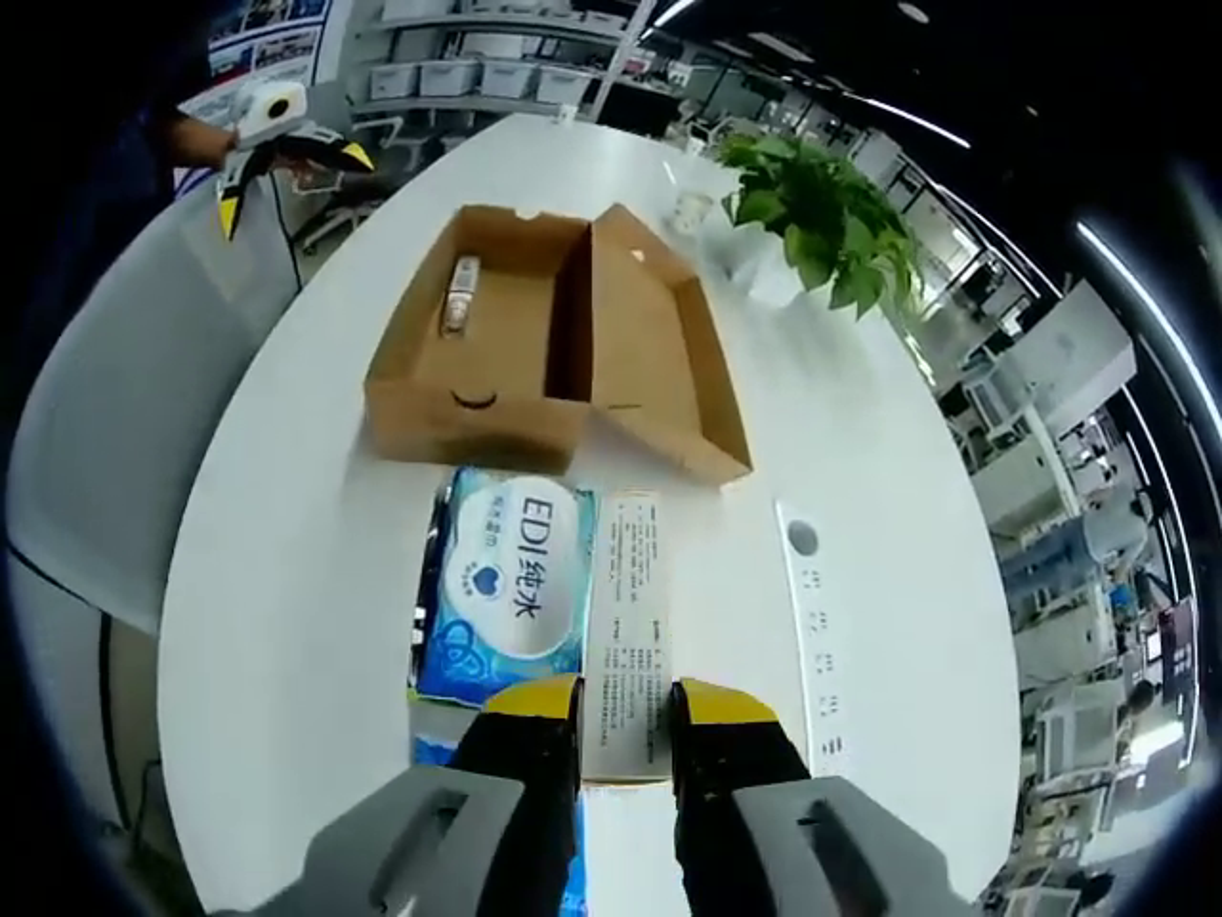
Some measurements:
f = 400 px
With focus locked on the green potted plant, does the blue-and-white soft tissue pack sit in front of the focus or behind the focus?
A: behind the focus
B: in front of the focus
B: in front of the focus
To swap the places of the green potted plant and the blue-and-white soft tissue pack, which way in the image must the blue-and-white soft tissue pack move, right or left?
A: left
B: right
B: right
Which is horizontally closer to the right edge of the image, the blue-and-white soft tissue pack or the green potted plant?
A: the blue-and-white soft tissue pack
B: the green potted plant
B: the green potted plant
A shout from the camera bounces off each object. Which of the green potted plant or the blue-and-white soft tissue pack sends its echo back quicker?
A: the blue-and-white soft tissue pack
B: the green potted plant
A: the blue-and-white soft tissue pack
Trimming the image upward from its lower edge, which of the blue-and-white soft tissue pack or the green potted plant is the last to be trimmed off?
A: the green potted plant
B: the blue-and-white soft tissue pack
A: the green potted plant
